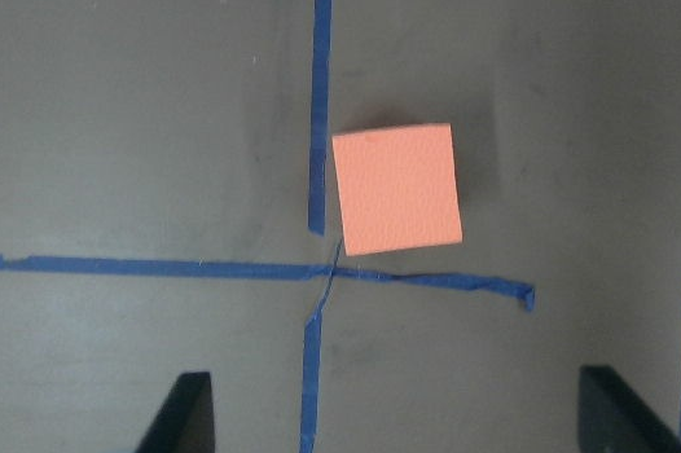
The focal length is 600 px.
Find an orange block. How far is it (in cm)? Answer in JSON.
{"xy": [394, 171], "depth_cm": 29.7}
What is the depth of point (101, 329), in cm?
36.4
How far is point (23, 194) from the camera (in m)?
0.356
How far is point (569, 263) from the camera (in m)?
0.364
